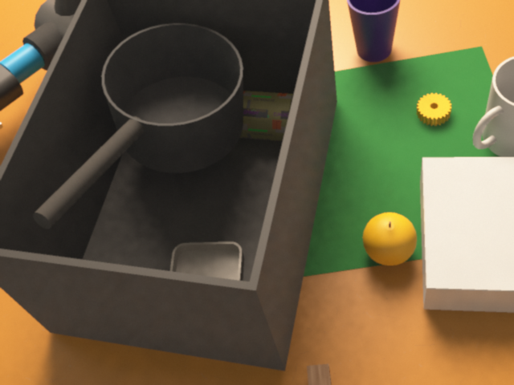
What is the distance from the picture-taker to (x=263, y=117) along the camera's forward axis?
905mm

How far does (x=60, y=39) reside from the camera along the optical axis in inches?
39.96

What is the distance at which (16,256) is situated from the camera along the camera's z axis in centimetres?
65.1

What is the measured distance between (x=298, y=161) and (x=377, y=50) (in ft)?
1.099

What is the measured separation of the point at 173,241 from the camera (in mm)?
888

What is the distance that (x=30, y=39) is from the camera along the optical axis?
1.000m

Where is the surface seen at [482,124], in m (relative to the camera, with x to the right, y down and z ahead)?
(0.272, -0.082, 0.821)

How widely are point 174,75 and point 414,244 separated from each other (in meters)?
0.397

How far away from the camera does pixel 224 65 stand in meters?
0.888

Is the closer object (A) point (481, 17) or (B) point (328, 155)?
(B) point (328, 155)

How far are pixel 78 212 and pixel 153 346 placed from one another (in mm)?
201

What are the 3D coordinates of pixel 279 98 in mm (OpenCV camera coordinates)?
(31, -126, 909)

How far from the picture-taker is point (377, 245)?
2.592ft

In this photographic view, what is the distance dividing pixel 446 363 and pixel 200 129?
0.384 metres

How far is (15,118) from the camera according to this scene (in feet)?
3.473

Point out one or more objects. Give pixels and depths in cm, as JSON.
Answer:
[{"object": "mug", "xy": [499, 114], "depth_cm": 82.0}, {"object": "cup", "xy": [373, 27], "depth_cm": 94.1}]

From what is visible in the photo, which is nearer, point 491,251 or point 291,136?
point 291,136

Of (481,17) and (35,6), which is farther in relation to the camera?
(35,6)
